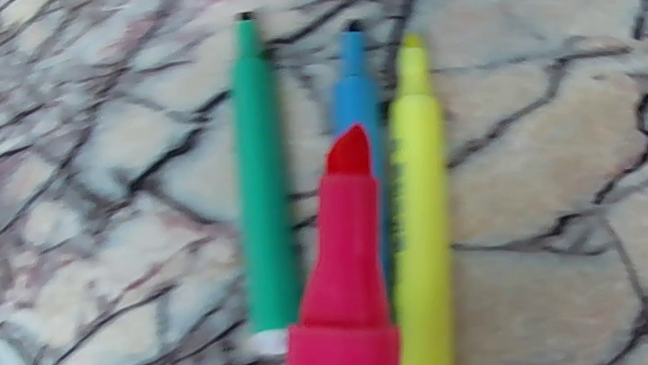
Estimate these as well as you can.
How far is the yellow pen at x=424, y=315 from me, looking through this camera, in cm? roughly 16.3 centimetres
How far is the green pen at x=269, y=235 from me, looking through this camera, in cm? roughly 18.2 centimetres
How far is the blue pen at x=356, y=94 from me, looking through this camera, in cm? roughly 18.9 centimetres
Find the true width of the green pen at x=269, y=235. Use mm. roughly 15 millimetres
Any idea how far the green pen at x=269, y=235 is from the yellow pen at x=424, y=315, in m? roughly 0.053 metres
